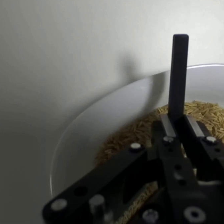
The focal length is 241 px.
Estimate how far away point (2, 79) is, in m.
0.21
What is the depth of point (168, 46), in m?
0.22
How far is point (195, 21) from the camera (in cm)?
22.1
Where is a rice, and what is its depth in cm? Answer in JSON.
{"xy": [219, 121], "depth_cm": 21.7}
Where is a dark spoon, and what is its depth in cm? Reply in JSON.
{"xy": [178, 68], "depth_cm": 15.5}
